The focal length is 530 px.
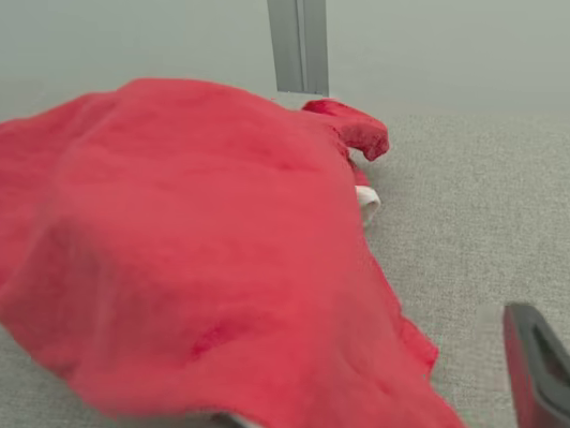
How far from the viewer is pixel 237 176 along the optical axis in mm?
153

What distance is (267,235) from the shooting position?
0.415 feet

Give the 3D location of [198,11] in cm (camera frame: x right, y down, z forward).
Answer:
(-11.0, -27.0, 78.3)

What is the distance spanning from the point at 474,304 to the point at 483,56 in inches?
21.87

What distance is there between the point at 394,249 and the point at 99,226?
168mm

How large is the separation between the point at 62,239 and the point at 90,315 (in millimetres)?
20

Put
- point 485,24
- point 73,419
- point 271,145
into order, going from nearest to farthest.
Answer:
1. point 271,145
2. point 73,419
3. point 485,24

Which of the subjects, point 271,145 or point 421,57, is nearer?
point 271,145

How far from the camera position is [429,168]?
33.5cm

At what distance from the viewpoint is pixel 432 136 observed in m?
0.380

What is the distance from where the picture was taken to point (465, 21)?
681 mm

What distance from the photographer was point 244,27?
0.776 meters

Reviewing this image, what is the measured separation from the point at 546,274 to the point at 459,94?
0.531 m

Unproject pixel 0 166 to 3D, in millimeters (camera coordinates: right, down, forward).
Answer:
(-95, -15, 204)

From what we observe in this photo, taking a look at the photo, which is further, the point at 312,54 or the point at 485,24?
the point at 312,54

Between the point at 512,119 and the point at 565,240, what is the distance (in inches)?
6.98

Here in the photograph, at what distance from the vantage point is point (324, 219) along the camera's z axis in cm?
13.9

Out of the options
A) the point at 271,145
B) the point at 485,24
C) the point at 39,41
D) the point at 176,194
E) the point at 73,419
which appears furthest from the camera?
the point at 39,41

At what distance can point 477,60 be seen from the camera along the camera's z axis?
0.699m

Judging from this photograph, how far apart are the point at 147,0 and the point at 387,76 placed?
34.0cm

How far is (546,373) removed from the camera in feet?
0.266

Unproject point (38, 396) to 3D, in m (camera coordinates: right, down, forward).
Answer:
(-0.094, 0.071, 0.218)

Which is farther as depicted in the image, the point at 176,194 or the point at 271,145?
the point at 271,145
